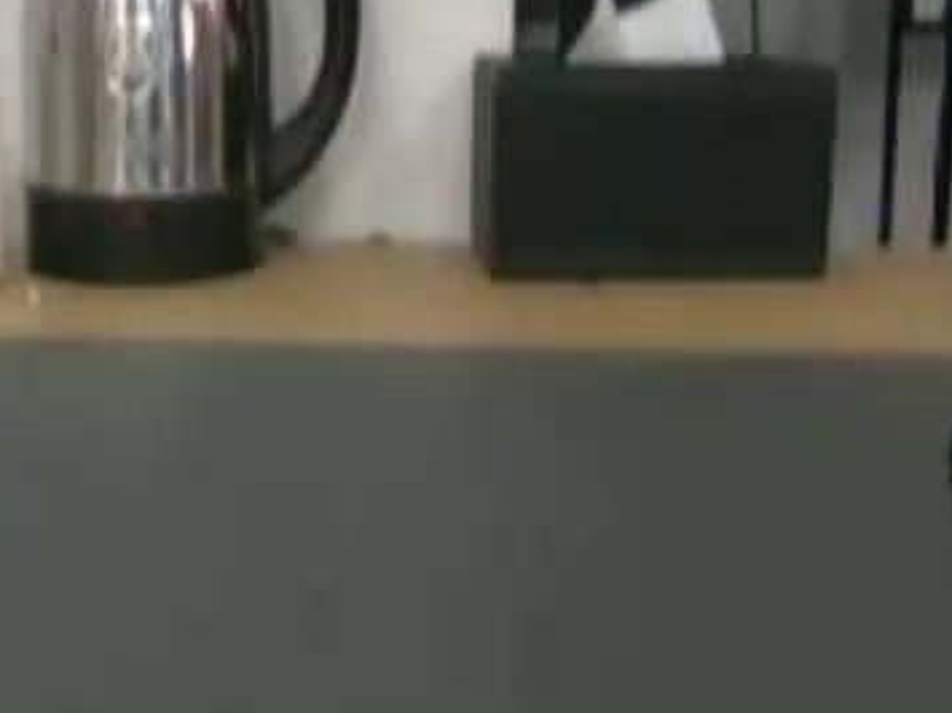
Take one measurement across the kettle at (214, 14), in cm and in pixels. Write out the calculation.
Real size ≈ 20.1 cm
Edges: (25, 14), (360, 14)
Apparent size = 360 - 25 = 335 px
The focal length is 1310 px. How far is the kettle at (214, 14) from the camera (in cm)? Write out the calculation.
Depth = focal length · real size / apparent size = 1310 · 20.1 / 335 = 78.6 cm
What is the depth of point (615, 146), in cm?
75.3
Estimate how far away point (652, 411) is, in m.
0.533
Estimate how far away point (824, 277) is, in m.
0.774
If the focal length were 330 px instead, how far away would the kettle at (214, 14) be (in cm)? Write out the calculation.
Depth = focal length · real size / apparent size = 330 · 20.1 / 335 = 19.8 cm
